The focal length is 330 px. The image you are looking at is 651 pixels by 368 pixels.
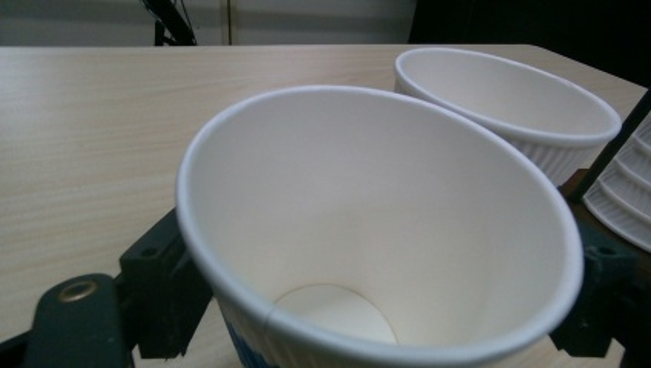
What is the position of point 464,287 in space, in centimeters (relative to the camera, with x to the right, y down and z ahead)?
(3.6, 2.7, 8.5)

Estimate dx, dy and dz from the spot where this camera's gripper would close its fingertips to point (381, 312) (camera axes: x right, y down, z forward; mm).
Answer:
(10, 39, 6)

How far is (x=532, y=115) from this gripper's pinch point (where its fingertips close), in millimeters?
94

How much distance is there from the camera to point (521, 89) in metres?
0.147

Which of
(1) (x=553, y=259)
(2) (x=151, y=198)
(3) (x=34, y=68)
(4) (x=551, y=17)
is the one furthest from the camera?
(4) (x=551, y=17)

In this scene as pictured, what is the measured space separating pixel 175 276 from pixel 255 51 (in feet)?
1.170

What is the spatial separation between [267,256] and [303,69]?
28.8 centimetres

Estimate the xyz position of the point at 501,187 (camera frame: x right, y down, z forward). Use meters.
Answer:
(0.042, 0.001, 0.080)

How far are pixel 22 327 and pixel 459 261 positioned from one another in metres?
0.149

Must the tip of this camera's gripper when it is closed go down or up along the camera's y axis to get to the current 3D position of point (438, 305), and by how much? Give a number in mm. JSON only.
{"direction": "down", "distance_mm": 27}

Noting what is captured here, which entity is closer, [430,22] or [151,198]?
[151,198]

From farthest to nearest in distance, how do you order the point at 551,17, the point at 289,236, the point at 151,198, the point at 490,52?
the point at 551,17
the point at 490,52
the point at 151,198
the point at 289,236

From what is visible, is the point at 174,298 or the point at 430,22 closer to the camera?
the point at 174,298

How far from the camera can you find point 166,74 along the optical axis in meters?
0.298

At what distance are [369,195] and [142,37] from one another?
1.502 meters

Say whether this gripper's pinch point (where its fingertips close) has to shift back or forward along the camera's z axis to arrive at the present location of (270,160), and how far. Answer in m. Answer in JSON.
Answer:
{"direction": "back", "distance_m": 0.023}

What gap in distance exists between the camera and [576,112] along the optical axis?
5.09 inches

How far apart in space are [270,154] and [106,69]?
0.926 feet

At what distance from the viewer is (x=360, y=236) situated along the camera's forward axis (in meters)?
0.112

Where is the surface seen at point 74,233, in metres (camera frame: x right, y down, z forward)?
(-0.119, 0.023, 0.156)

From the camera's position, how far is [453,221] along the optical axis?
0.091 meters

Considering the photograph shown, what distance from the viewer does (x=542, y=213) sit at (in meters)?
0.070

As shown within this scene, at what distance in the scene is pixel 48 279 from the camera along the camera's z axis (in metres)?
0.137

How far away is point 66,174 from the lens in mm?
185

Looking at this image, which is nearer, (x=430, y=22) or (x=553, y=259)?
(x=553, y=259)

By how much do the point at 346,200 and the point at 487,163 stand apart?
1.64 inches

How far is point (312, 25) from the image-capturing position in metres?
1.591
